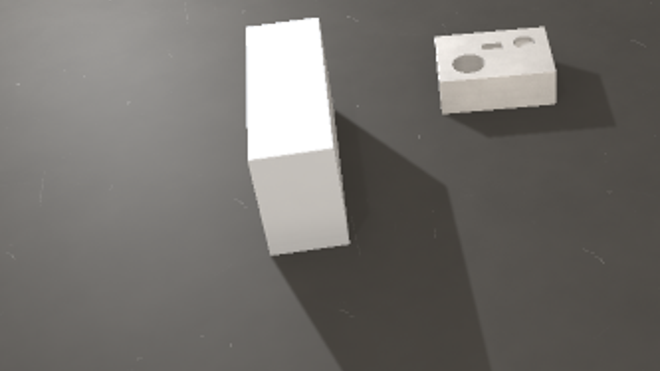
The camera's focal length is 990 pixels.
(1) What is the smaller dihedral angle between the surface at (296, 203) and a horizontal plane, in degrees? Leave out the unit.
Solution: 90
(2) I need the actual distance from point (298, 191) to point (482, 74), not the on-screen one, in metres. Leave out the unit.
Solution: 0.280
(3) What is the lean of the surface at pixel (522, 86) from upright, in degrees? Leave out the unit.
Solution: 0
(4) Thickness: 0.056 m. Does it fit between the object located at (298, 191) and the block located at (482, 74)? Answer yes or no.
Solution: Yes.
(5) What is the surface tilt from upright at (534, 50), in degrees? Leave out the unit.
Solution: 83
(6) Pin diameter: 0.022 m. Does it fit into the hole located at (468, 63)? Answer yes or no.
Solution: Yes.
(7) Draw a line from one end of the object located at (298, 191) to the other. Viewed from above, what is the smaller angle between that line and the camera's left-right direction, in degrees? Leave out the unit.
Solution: 86
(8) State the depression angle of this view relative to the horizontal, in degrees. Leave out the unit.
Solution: 40
